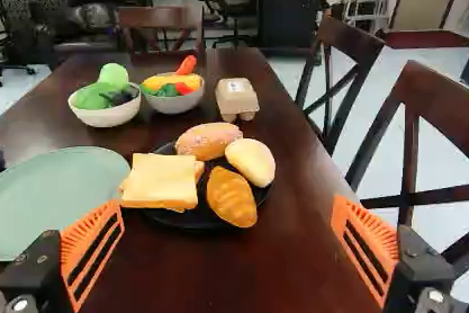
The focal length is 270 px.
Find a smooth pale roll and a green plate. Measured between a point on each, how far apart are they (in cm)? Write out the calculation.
Smooth pale roll: at (246, 153), depth ≈ 47.4 cm
Green plate: at (42, 195), depth ≈ 45.5 cm
Gap in the image plane ≈ 35.7 cm
Depth gap = 47.4 − 45.5 = 1.9 cm
Total distance = √(gap in the image plane² + depth gap²) = √(35.7² + 1.9²) = 35.8 cm
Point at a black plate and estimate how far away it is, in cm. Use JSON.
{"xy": [201, 217], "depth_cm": 41.4}
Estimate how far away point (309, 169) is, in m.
0.517
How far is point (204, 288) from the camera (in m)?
0.332
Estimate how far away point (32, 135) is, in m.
0.620
